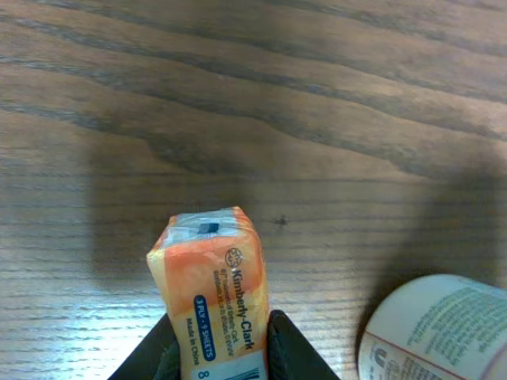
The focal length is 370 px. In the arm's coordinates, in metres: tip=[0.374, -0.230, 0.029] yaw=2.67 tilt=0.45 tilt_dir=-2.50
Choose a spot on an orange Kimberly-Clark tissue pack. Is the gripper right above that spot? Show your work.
Orange Kimberly-Clark tissue pack: pixel (213, 274)
Going straight down, the gripper lands at: (217, 329)
Error right in the image ≈ -0.004 m
Error up in the image ≈ 0.018 m
Image right, in the arm's axes = (cos(yaw), sin(yaw)) = (cos(2.67), sin(2.67)) = (-0.891, 0.454)
Image up, in the arm's axes = (-sin(yaw), cos(yaw)) = (-0.454, -0.891)
Move = error right × image right + error up × image up = -0.004 × (-0.891, 0.454) + 0.018 × (-0.454, -0.891) = (-0.005, -0.018) m
Goal = tip + move = (0.374, -0.230) + (-0.005, -0.018) = (0.369, -0.248) m
Distance to move = √((-0.005)² + (-0.018)²) = 0.019 m
Lined up (within 0.02 m)? 0.019 < 0.02, so yes
